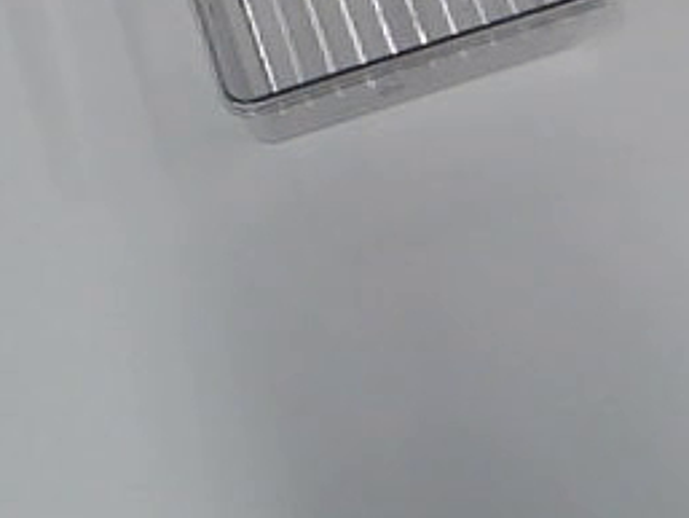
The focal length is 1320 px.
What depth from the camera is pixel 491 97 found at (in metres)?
0.45

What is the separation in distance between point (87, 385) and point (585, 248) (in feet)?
0.55

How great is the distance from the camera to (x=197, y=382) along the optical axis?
42.5 centimetres

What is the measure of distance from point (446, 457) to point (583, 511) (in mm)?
44

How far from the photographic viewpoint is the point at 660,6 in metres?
0.45

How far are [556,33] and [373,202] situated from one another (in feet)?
0.27

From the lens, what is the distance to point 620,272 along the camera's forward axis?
431 millimetres

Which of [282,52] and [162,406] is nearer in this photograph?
[162,406]

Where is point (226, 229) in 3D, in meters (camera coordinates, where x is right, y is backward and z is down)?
(-0.039, -0.439, -0.010)

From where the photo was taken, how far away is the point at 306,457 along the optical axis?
1.371ft

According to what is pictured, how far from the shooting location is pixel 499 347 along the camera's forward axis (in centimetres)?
42.6

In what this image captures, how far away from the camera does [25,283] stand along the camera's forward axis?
436 mm

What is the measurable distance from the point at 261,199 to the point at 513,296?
0.292 feet

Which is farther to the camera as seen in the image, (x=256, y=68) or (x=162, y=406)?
(x=256, y=68)

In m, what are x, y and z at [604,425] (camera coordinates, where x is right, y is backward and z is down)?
(0.081, -0.418, 0.051)

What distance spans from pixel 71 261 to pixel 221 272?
0.05 metres

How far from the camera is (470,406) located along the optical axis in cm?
42.1

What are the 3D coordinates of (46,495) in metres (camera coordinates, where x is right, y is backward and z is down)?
(-0.093, -0.417, 0.074)

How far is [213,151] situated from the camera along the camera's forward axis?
44.6 cm

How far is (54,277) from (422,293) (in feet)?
0.40
